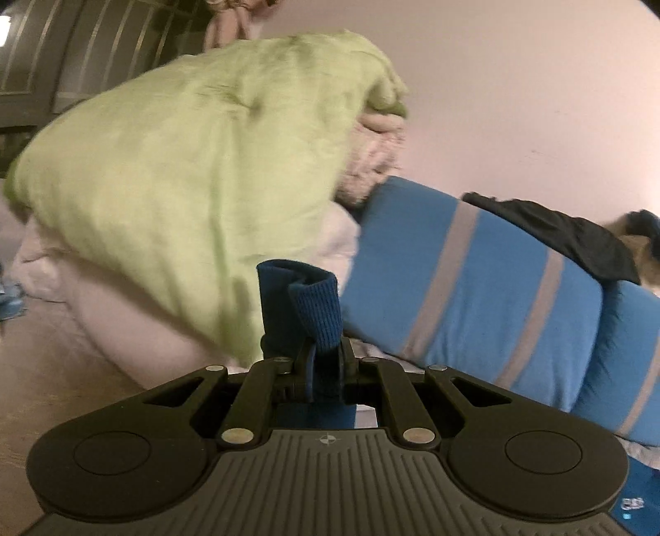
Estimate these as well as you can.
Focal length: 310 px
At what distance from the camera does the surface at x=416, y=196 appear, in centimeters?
about 58.8 cm
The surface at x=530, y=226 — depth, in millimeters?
about 536 mm
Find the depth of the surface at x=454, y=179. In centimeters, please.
about 85.1 cm
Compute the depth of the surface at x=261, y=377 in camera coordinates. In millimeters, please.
about 91 mm
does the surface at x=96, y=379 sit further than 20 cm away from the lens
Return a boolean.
true
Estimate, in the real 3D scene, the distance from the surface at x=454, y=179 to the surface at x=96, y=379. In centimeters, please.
about 98.9 cm
